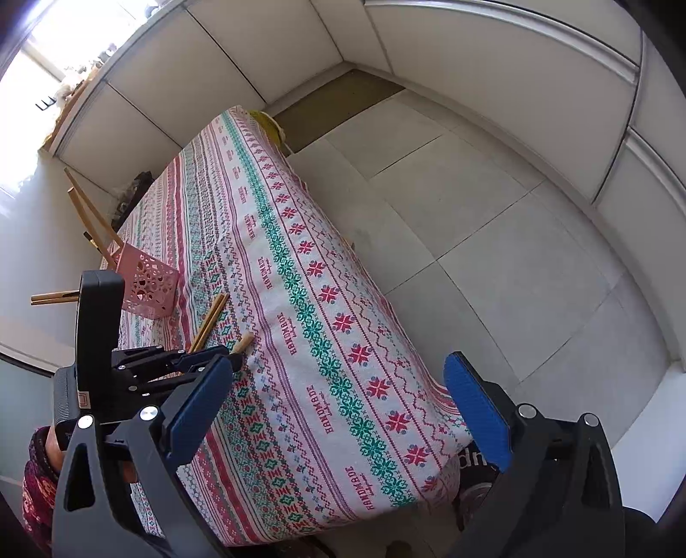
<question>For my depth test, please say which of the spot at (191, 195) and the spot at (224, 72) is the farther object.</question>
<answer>The spot at (224, 72).</answer>
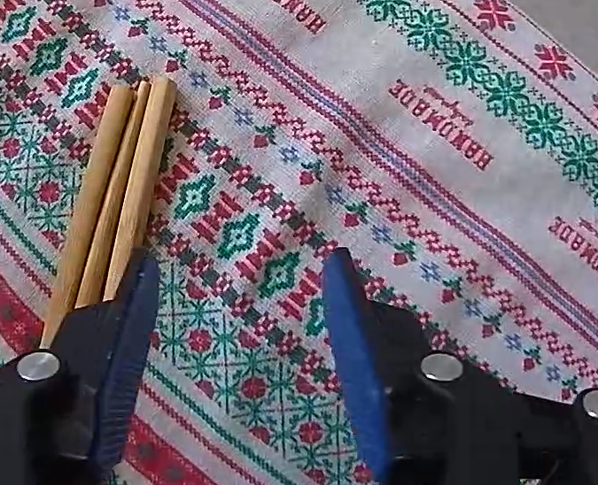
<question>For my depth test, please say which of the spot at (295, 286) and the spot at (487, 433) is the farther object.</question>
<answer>The spot at (295, 286).</answer>
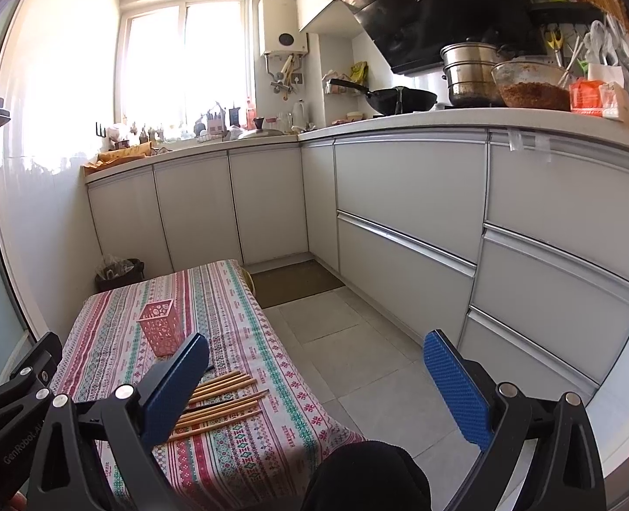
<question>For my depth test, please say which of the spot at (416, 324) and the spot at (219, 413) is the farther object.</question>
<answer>The spot at (416, 324).</answer>
